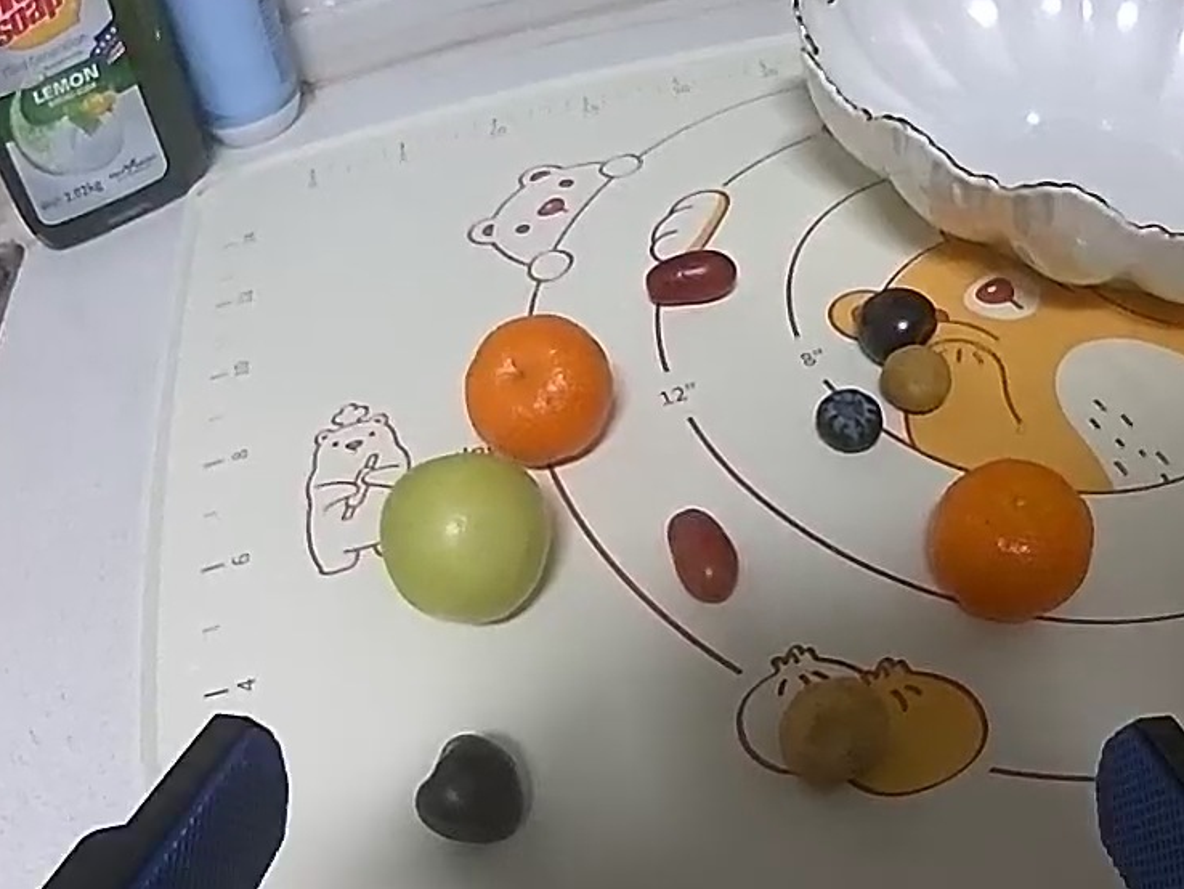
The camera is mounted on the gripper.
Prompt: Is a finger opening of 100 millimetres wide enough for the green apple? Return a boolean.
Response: true

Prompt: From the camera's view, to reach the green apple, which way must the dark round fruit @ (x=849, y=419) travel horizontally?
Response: left

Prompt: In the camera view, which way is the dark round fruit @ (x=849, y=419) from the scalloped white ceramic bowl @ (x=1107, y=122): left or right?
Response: left

